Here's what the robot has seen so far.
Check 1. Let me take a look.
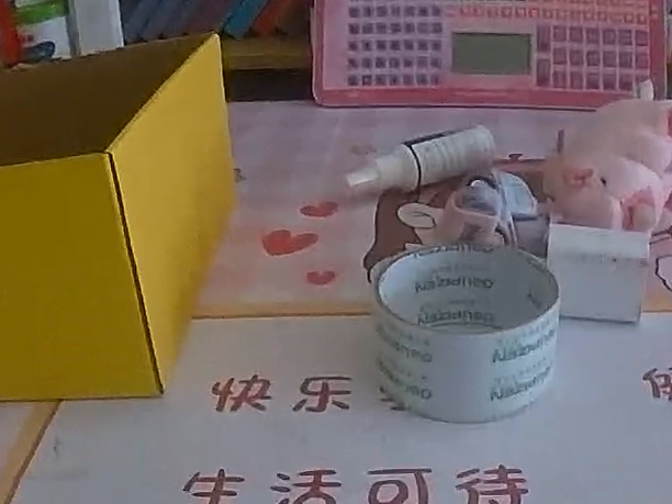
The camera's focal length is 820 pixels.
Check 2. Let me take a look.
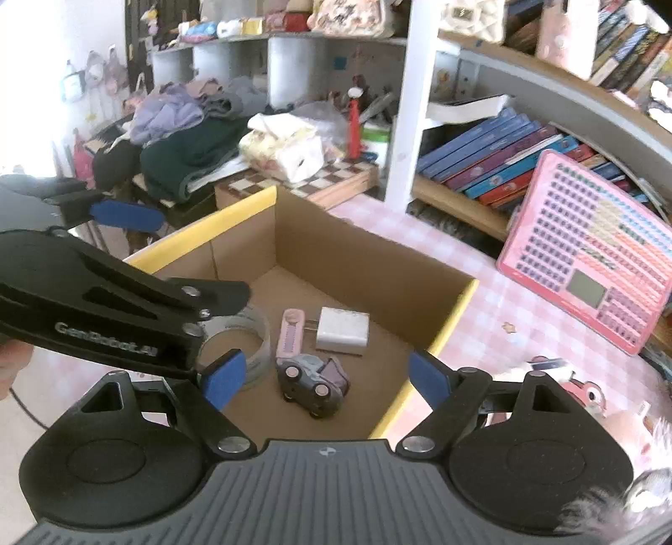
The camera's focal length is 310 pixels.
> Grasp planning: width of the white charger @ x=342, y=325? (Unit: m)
0.052 m
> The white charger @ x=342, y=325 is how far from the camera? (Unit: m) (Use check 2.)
I'd estimate 0.319 m.
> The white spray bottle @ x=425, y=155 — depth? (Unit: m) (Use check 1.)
I'd estimate 0.538 m.
